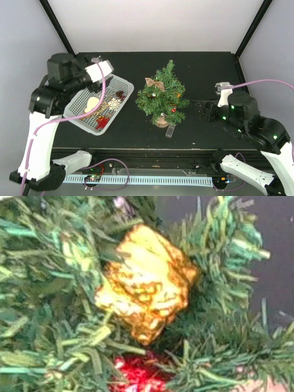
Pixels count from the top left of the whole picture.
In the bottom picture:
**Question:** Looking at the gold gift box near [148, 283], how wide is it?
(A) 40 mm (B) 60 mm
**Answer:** (A)

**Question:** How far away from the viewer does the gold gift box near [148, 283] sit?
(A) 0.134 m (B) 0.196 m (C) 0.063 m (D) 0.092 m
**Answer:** (B)

